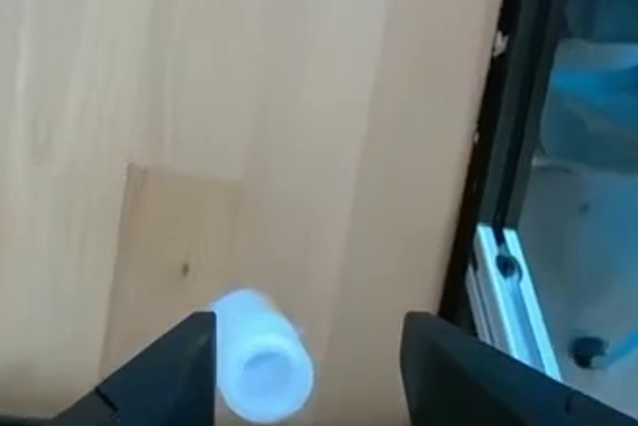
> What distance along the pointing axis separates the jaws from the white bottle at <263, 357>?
Roughly 8.7 centimeters ahead of the tips.
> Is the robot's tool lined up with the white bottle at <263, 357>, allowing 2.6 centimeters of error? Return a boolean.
false
